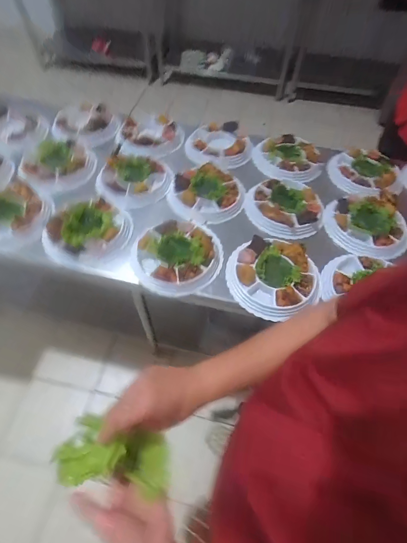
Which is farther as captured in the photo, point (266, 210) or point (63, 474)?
point (266, 210)

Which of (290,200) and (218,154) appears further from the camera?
(218,154)

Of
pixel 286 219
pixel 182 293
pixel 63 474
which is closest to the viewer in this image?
pixel 63 474

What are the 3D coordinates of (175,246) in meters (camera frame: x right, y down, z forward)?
(-0.070, -0.062, 0.718)

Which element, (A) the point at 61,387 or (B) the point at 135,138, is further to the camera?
(A) the point at 61,387

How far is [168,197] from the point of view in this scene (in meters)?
0.856

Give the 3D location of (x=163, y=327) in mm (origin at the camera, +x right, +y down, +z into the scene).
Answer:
(-169, 235, 1220)

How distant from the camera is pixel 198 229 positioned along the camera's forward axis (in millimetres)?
760

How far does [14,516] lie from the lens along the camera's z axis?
1.133 meters

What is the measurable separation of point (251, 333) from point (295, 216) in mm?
548

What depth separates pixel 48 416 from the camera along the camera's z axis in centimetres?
126.7

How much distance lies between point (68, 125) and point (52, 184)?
282 millimetres

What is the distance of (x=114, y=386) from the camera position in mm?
1351

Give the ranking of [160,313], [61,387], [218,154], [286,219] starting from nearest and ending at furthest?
[286,219] → [218,154] → [160,313] → [61,387]

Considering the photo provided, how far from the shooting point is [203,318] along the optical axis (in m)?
1.184

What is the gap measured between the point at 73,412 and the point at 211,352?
26.26 inches

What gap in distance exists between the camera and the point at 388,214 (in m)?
0.826

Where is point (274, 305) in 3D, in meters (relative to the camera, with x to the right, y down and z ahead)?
(0.164, 0.079, 0.666)

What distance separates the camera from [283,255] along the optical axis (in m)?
0.732

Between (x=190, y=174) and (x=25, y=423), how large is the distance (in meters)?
1.248

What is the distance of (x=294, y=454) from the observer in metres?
0.220

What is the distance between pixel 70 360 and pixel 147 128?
1.111m

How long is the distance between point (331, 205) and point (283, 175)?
179 millimetres
